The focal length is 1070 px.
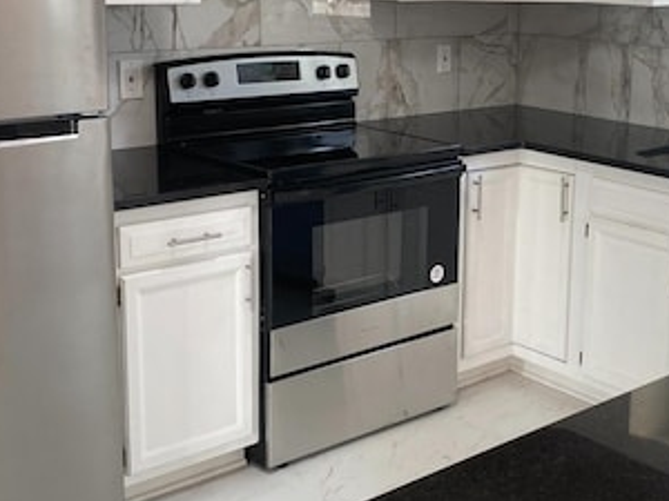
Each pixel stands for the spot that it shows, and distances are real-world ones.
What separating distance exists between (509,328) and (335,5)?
1344 millimetres

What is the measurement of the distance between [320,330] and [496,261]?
2.72 ft

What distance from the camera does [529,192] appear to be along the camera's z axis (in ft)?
12.3

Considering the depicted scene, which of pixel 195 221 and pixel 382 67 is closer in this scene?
pixel 195 221

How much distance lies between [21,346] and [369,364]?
122cm

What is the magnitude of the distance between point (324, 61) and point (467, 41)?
76 centimetres

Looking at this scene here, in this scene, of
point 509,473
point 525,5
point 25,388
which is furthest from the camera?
point 525,5

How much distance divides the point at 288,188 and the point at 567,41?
167 cm

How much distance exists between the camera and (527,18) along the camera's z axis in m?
4.34

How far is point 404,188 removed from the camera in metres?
3.35

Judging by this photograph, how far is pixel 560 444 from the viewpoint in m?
1.40

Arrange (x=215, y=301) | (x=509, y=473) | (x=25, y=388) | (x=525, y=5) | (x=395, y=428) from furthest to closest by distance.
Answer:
(x=525, y=5), (x=395, y=428), (x=215, y=301), (x=25, y=388), (x=509, y=473)

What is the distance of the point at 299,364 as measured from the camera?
328cm

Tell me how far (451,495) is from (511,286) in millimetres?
2655

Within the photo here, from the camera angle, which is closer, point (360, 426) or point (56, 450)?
point (56, 450)

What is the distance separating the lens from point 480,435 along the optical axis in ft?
11.7

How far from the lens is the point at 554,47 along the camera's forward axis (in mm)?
4254

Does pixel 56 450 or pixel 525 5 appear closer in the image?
pixel 56 450

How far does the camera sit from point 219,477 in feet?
11.0

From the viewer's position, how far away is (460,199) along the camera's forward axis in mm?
3554

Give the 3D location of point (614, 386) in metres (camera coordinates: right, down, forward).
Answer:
(0.96, 0.47, 3.63)

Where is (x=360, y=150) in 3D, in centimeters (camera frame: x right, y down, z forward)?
(8, -32, 341)

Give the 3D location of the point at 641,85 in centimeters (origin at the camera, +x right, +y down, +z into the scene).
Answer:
(118, -63, 397)
